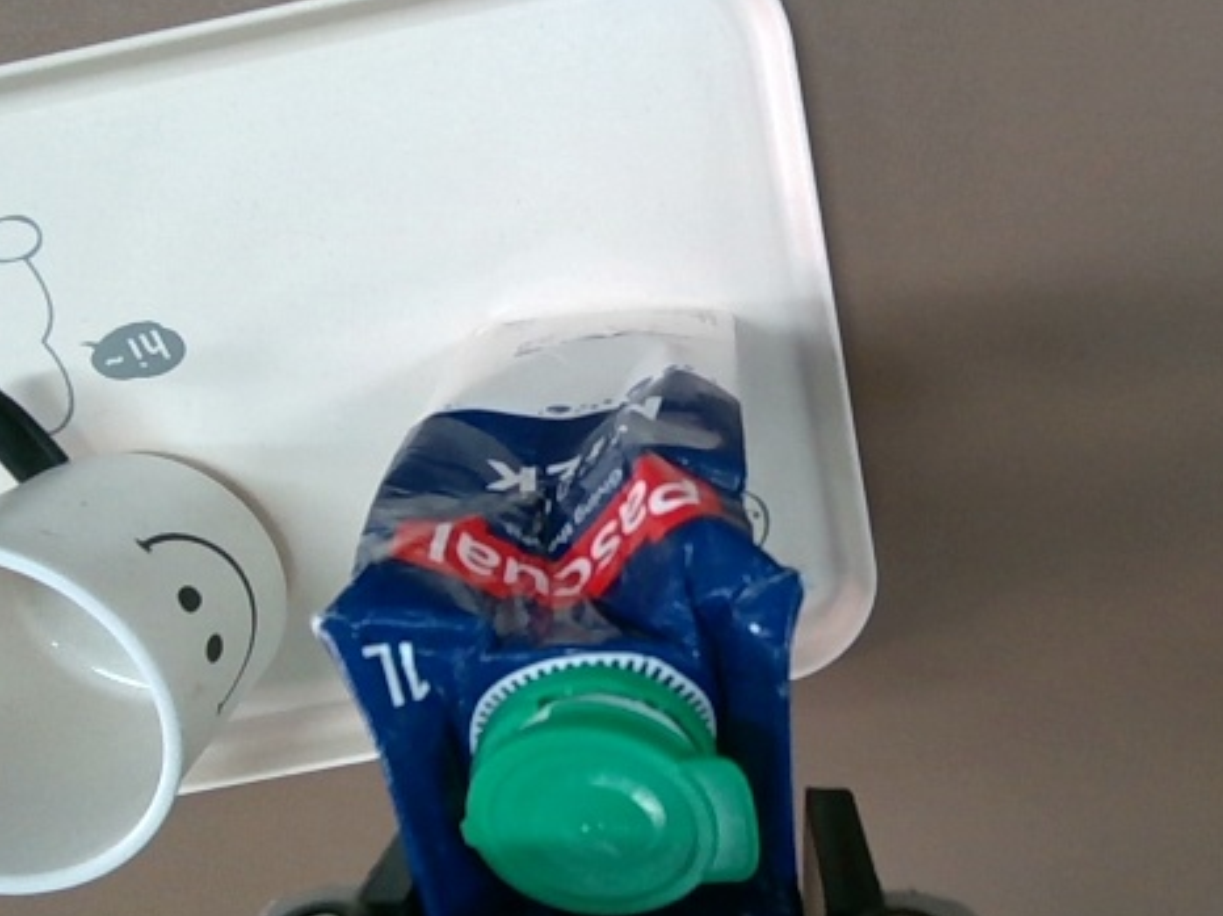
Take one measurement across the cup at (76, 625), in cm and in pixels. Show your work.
Real size: about 11.1 cm
Opposite edges: (76, 460), (76, 883)
Size in pixels = 883 - 460 = 423 px
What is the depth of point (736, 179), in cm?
28.5
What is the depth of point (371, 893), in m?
0.12
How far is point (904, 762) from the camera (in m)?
0.35
